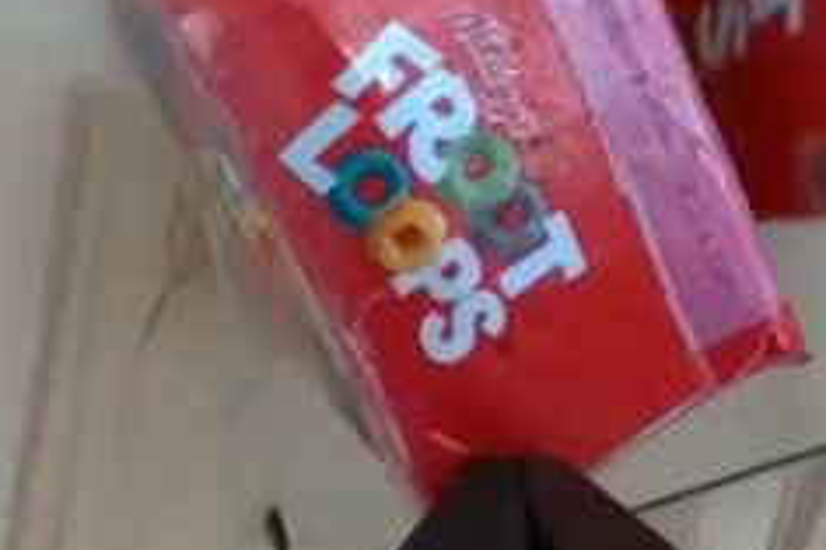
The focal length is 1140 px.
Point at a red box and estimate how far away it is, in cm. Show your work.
Pixel: (456, 92)
Opposite edges: (263, 213), (671, 27)
Size in the image = √((671 - 263)² + (213 - 27)²) = 448 px
True size ≈ 4.0 cm
Distance = focal length · true size / size in the image = 1140 · 4.0 / 448 = 10.2 cm
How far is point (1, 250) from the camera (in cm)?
24.4
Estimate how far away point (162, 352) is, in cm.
25.6
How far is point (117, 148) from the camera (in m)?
0.248
